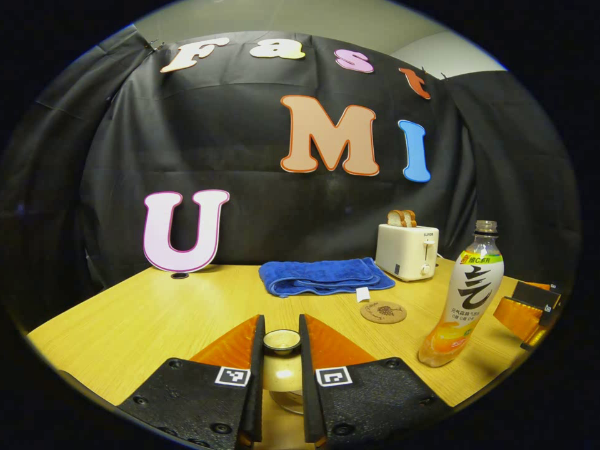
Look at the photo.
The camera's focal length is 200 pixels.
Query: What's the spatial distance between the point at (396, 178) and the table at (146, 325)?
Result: about 798 millimeters
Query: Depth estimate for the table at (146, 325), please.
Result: about 204 millimeters
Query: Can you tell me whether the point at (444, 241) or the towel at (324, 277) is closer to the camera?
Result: the towel at (324, 277)
